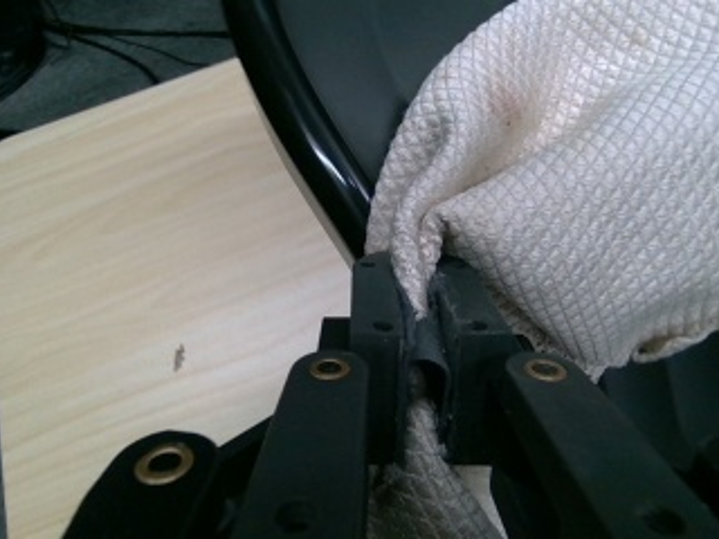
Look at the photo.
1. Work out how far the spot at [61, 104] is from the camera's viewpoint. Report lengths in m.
Approx. 1.215 m.
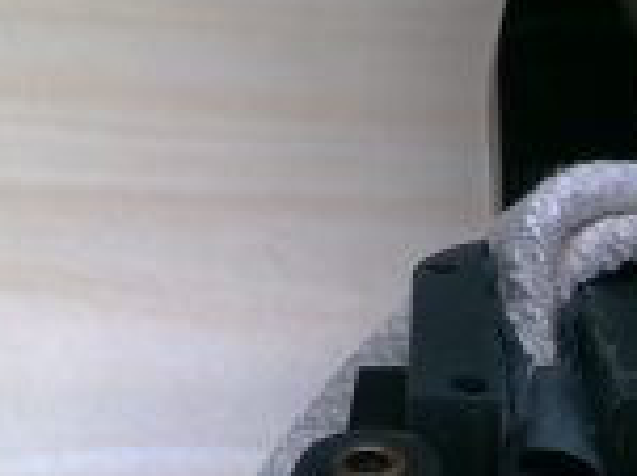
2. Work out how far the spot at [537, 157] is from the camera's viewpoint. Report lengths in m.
Approx. 0.202 m.
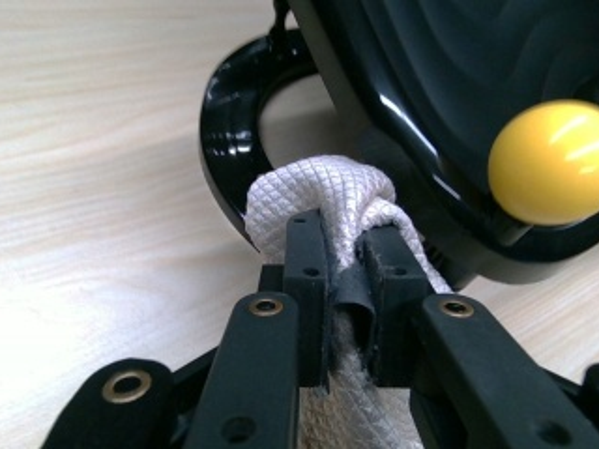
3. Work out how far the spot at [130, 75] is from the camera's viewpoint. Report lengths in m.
Approx. 0.294 m.
